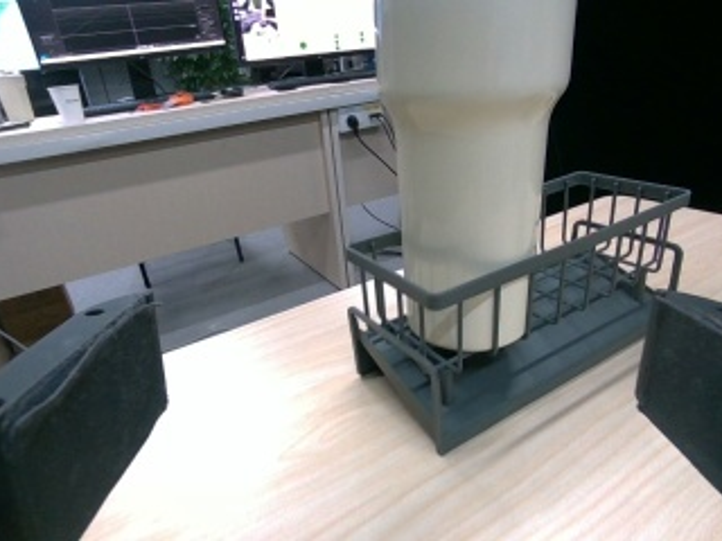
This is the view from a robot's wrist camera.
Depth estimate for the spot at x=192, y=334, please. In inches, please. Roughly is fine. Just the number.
67
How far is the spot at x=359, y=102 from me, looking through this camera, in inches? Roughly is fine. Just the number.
64
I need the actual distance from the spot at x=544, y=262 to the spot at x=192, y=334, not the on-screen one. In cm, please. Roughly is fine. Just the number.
161
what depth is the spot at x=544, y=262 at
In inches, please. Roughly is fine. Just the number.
11
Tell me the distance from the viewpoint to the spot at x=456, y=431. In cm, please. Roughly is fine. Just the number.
28
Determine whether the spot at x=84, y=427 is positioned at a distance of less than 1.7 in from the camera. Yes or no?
No.
